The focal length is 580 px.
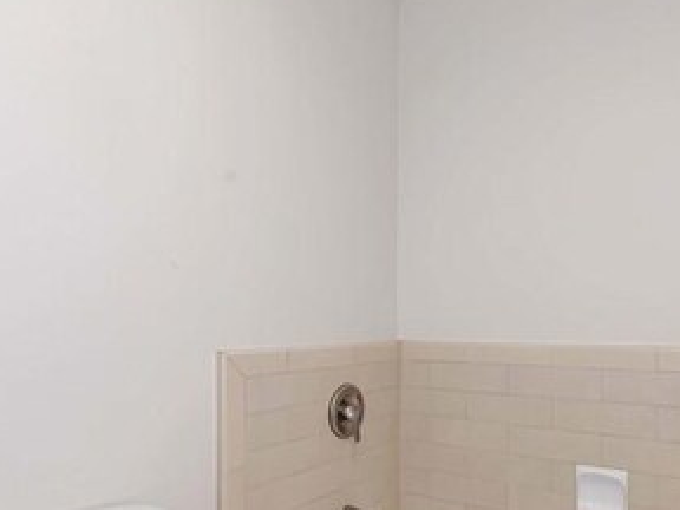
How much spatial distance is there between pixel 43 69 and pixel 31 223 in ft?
0.94

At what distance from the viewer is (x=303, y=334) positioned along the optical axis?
167 centimetres

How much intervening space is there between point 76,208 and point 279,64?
72 centimetres

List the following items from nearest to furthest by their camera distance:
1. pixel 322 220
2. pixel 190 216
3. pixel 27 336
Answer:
pixel 27 336 < pixel 190 216 < pixel 322 220

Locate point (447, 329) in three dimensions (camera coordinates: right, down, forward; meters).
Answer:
(0.38, 0.27, 1.95)

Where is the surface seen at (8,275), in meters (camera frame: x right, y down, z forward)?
(-0.58, 0.05, 1.10)

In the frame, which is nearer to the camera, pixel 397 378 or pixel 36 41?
pixel 36 41

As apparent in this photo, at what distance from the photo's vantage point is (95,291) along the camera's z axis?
48.0 inches

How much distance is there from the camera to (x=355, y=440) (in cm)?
178

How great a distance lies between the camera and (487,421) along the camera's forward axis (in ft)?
5.91

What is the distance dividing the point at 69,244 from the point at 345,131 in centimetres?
96

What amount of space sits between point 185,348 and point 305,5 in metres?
1.06

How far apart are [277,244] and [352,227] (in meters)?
0.36

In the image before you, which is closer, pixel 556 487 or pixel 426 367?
pixel 556 487

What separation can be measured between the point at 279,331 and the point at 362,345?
372 millimetres

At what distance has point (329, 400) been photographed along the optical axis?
1.71 meters

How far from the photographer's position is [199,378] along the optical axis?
4.54ft

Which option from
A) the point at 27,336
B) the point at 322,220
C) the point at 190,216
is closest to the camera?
the point at 27,336

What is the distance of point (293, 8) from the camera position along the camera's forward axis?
69.0 inches

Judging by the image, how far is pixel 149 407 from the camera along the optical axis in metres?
1.28

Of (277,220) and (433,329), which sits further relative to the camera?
(433,329)

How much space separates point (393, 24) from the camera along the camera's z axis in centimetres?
217

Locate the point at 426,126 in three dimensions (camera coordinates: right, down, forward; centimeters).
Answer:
(32, -44, 208)
